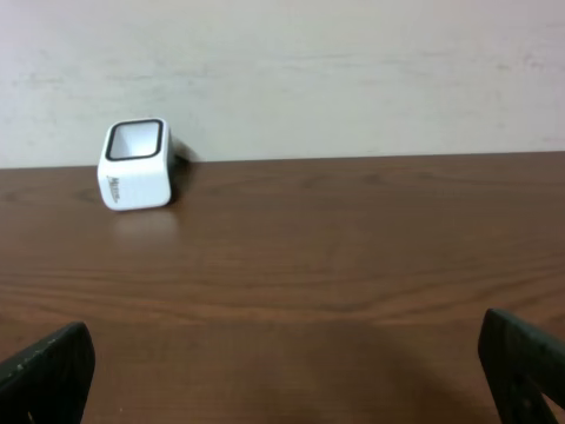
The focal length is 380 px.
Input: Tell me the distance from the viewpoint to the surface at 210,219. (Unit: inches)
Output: Roughly 18.5 in.
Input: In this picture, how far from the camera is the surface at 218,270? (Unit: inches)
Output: Roughly 15.2 in.
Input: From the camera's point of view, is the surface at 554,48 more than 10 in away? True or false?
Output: True.
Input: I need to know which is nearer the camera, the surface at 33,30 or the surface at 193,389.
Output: The surface at 193,389.
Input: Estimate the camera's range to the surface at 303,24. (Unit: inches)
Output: Roughly 20.4 in.
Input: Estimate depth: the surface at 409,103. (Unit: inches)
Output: Roughly 22.3 in.
